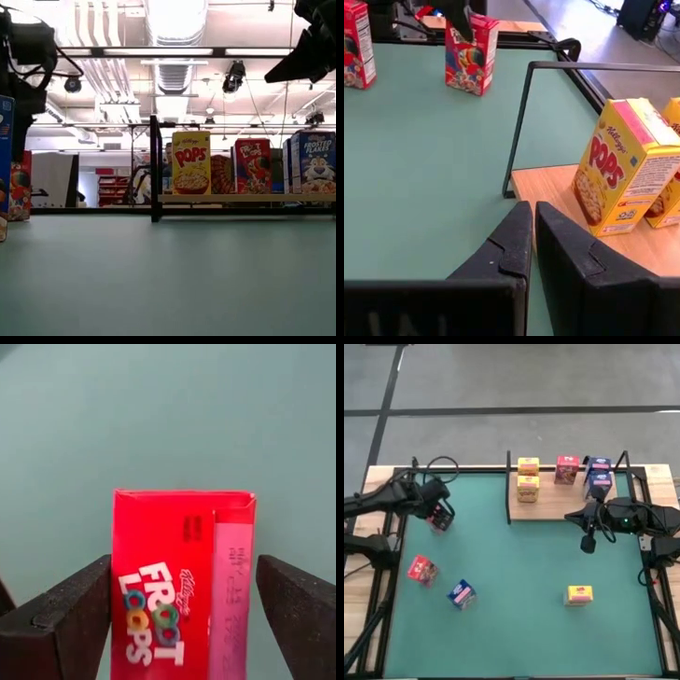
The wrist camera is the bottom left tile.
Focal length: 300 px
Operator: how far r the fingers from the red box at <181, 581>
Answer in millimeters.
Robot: Estimated at 22 millimeters.
